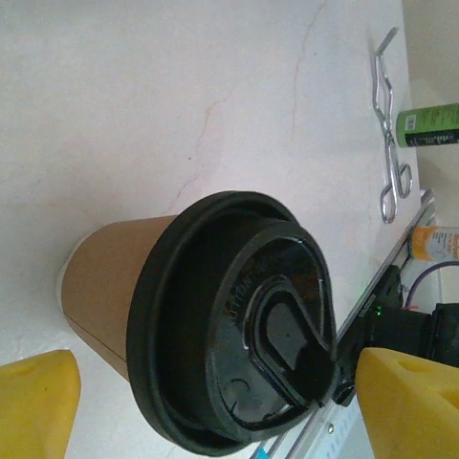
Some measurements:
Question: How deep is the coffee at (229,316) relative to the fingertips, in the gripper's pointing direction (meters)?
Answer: 0.017 m

